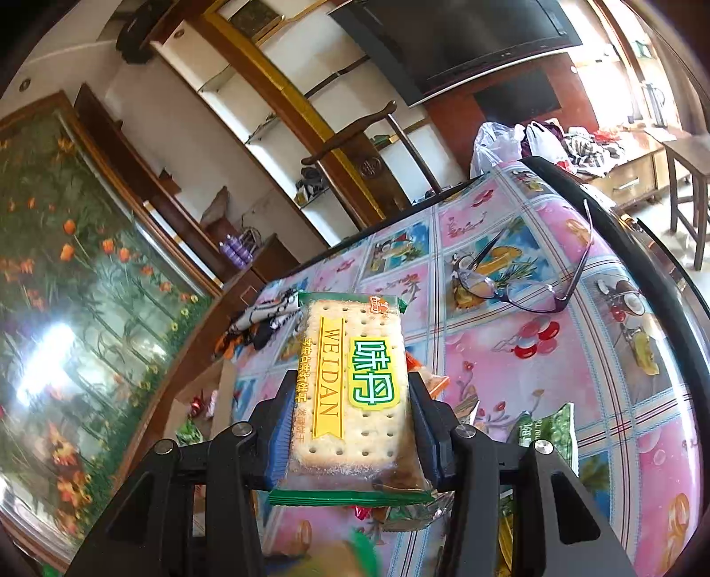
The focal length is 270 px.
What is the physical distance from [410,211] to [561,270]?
1.295 ft

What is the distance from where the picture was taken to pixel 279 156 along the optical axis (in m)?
1.40

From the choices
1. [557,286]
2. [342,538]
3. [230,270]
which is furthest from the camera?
[230,270]

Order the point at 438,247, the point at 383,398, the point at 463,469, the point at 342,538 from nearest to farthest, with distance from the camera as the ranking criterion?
the point at 463,469, the point at 383,398, the point at 342,538, the point at 438,247

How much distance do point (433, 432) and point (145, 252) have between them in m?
1.66

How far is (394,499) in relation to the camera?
8.0 cm

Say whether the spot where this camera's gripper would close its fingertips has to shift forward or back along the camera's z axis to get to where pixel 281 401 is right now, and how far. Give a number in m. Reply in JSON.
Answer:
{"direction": "back", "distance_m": 0.035}

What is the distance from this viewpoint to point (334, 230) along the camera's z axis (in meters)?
1.63

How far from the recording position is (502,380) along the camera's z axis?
190 millimetres

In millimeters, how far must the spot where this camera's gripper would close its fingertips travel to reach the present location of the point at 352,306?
38

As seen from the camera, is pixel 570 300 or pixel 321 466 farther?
pixel 570 300

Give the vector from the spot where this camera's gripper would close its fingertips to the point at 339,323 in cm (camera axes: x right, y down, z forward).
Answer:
(-0.7, -2.8, 0.2)

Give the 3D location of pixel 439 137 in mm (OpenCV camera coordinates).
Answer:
(489, -921, 1226)

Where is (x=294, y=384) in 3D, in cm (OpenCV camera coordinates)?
(-2.3, 3.2, 10.8)

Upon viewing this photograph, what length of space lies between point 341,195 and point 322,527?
1109 millimetres

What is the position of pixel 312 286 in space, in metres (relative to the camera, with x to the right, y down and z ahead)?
(-0.083, -0.043, 0.587)

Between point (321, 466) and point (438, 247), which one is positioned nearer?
point (321, 466)

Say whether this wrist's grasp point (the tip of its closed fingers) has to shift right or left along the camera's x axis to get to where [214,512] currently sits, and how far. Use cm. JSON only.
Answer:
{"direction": "left", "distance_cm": 3.3}

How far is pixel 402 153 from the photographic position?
1317mm

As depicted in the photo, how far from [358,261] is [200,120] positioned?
5.613 feet

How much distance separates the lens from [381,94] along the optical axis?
1.11 m

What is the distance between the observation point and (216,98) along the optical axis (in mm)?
1101

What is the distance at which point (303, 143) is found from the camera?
4.193 feet

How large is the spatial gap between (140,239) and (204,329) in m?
0.67

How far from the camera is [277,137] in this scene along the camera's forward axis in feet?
4.33

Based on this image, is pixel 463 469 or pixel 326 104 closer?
pixel 463 469

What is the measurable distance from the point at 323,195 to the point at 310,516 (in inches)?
60.44
